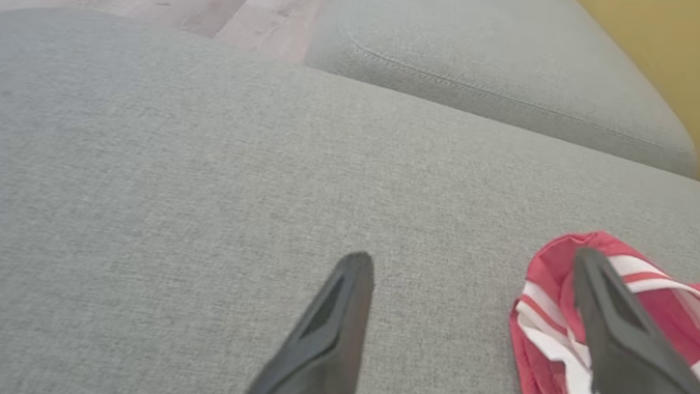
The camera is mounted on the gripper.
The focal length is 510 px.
Comparing the spot at (648, 17) with the spot at (87, 296), the nearer to the camera is the spot at (87, 296).
Between the spot at (423, 388) and the spot at (537, 51), the one closer to the camera is the spot at (423, 388).
The direct distance between the spot at (537, 51) and the spot at (15, 111) works out to 592 mm.
From the spot at (87, 296) to the spot at (423, 388) it is 135 mm.
Depth-wise, of the spot at (10, 68) and the spot at (383, 113), the nearer is the spot at (10, 68).
Going straight from the spot at (10, 68) to the spot at (648, 17) covers 1054 mm.
